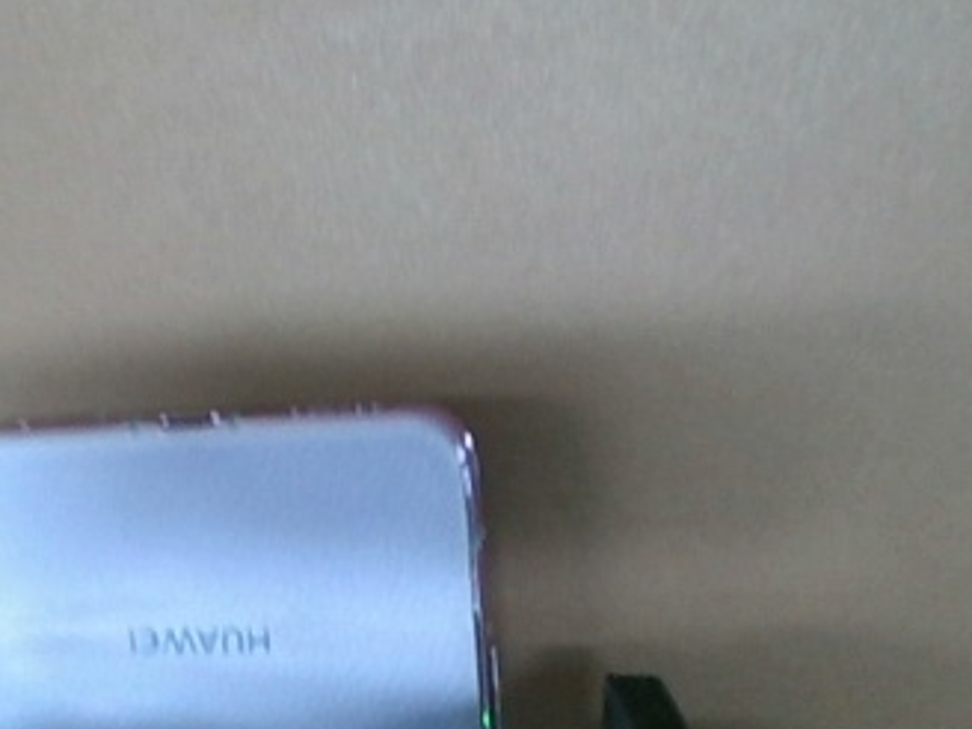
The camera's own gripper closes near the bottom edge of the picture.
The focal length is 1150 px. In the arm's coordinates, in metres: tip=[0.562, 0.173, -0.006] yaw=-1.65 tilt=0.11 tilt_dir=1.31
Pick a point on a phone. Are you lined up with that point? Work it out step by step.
Phone: at (220, 629)
Where the gripper would land: (266, 699)
Offset right in the picture ≈ -0.004 m
Offset up in the picture ≈ 0.015 m
Picture right, in the arm's axes = (cos(yaw), sin(yaw)) = (cos(-1.65), sin(-1.65)) = (-0.079, -0.997)
Picture up, in the arm's axes = (-sin(yaw), cos(yaw)) = (0.997, -0.079)
Move = offset right · picture right + offset up · picture up = -0.004 · (-0.079, -0.997) + 0.015 · (0.997, -0.079) = (0.015, 0.003) m
Target = tip + move = (0.562, 0.173) + (0.015, 0.003) = (0.577, 0.176) m
Length of the move = √(0.015² + 0.003²) = 0.015 m
Lined up (within 0.02 m)? 0.015 < 0.02, so yes
